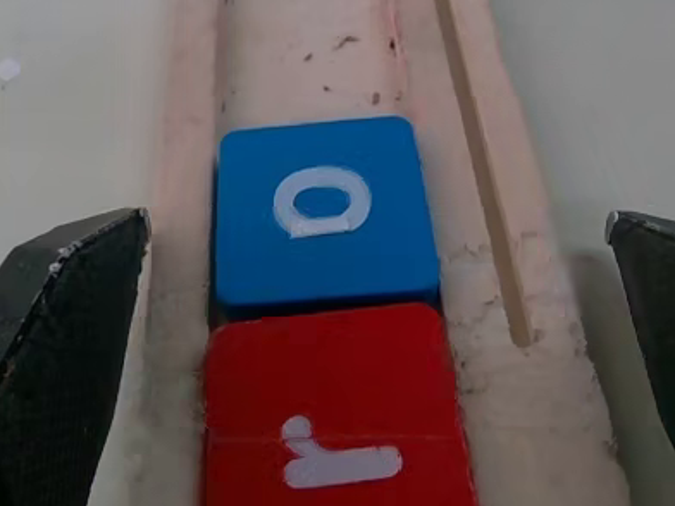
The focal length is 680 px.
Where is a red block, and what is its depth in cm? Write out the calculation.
Pixel: (338, 479)
Edge pixels: (204, 460), (462, 433)
Span in the image = √((462 − 204)² + (460 − 433)²) = 259 px
Physical span ≈ 3.1 cm
Depth = focal length × physical span / span in the image = 680 × 3.1 / 259 = 8.1 cm
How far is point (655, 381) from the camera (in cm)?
8.8
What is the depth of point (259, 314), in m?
0.092
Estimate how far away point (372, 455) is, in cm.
8.0
